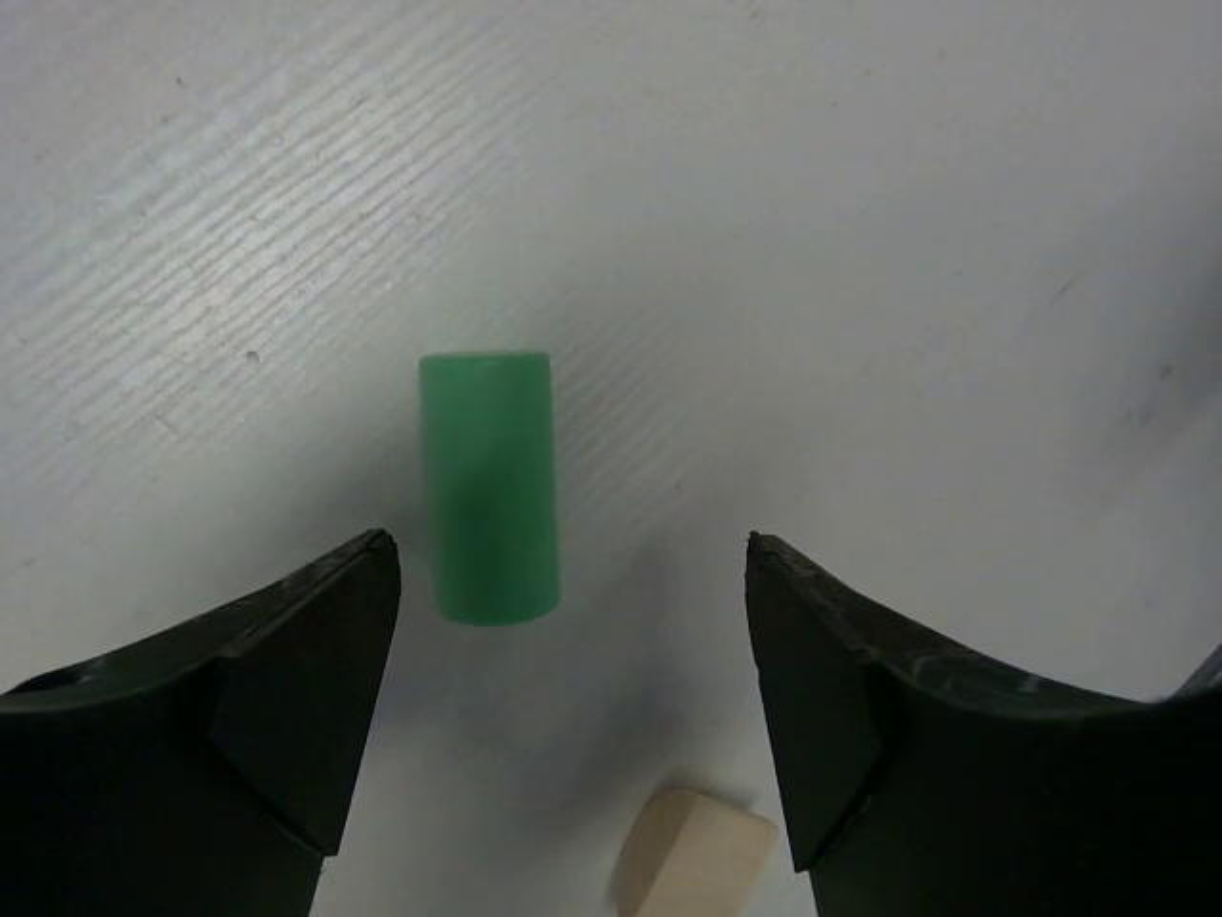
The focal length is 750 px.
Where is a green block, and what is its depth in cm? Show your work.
Pixel: (487, 488)
Edge pixels: (483, 354), (495, 625)
Size in pixels = √((495 − 483)² + (625 − 354)²) = 271 px
Physical size ≈ 6.0 cm
Depth = focal length × physical size ÷ size in pixels = 750 × 6.0 ÷ 271 = 16.6 cm
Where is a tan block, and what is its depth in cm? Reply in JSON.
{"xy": [694, 854], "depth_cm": 20.2}
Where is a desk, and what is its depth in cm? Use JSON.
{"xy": [919, 230], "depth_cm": 21.1}
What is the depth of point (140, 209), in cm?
15.6
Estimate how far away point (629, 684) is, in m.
0.208
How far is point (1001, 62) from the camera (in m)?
0.210
